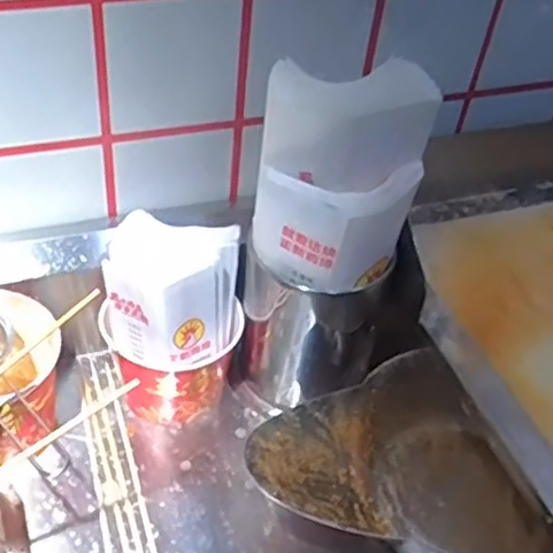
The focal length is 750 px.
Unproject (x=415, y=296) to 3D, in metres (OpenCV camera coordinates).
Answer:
(0.118, 0.017, 0.648)

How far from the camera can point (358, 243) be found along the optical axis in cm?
56.9

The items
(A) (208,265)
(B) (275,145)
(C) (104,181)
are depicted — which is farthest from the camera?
(C) (104,181)

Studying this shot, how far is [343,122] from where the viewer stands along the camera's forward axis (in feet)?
1.696

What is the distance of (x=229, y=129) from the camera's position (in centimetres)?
69.0

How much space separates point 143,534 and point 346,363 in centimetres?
25.2

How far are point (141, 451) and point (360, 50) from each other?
0.409 meters

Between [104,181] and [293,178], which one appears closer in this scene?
[293,178]

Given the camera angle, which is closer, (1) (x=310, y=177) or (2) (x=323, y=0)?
(1) (x=310, y=177)

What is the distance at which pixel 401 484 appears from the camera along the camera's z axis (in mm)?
655

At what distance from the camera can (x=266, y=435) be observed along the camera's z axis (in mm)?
579

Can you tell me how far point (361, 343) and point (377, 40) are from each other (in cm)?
27.2

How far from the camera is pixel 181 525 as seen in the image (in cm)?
60.5

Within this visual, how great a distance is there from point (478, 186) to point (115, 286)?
1.270 feet

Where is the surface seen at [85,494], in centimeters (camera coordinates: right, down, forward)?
(-16.3, 18.7, 61.8)

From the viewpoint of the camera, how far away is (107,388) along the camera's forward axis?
0.707 m

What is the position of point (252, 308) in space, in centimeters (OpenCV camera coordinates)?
(-2.2, 2.9, 66.1)

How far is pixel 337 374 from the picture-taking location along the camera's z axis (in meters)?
0.725

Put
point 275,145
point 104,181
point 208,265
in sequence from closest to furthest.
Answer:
point 275,145 < point 208,265 < point 104,181

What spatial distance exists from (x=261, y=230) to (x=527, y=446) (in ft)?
0.853

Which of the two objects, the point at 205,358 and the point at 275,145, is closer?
the point at 275,145

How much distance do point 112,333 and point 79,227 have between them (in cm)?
12.0

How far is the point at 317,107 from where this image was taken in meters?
0.515
